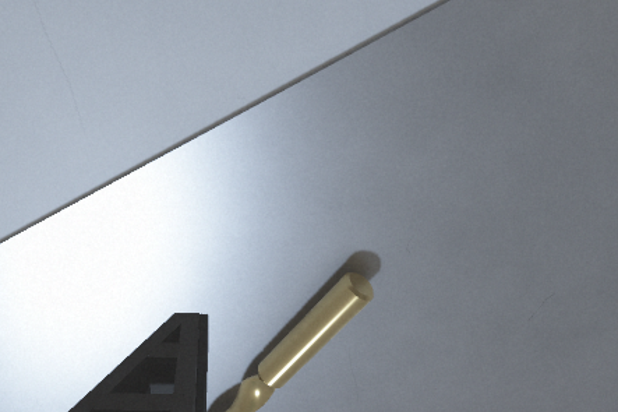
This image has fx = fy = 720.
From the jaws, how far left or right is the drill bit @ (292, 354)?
Something like 10 mm left.
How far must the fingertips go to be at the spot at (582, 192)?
Close to 134 mm.
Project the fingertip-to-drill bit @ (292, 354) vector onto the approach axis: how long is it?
Still 88 mm.
